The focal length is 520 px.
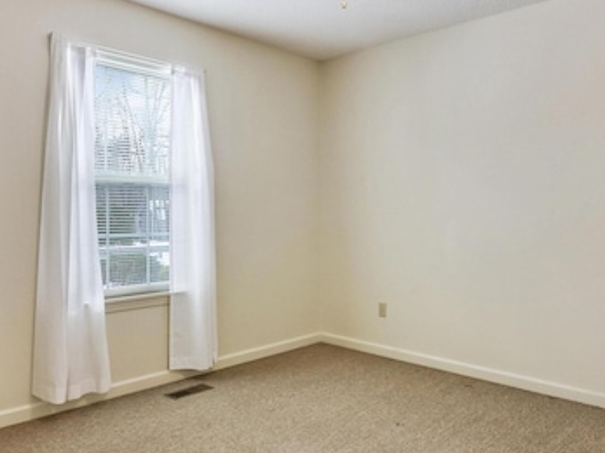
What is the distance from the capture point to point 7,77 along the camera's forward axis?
9.73 feet

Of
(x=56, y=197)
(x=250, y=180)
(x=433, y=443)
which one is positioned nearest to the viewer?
(x=433, y=443)

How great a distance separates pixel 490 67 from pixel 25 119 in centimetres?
288

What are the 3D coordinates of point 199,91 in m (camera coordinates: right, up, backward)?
(-0.70, 0.94, -3.71)

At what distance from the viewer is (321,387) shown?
341 centimetres

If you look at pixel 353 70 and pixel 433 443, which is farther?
pixel 353 70

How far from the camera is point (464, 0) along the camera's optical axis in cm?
320

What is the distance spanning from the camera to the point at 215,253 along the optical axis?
385 centimetres

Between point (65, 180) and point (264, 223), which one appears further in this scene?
point (264, 223)

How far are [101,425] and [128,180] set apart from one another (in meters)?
1.47

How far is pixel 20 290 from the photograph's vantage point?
9.88ft

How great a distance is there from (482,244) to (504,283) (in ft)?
0.99

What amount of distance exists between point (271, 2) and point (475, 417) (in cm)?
277

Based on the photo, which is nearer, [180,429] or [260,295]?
[180,429]

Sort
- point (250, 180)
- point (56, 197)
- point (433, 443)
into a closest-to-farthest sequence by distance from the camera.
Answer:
1. point (433, 443)
2. point (56, 197)
3. point (250, 180)

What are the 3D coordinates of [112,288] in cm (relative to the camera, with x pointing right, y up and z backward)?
(-119, -39, -342)

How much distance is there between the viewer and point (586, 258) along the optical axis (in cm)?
302

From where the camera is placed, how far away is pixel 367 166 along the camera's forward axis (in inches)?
168

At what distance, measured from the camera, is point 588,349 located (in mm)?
3012

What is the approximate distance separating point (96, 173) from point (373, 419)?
220 centimetres

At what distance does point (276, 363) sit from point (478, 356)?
1.50 m

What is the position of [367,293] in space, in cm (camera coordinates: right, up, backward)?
(54, -55, -427)

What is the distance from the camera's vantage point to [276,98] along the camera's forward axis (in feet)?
14.1
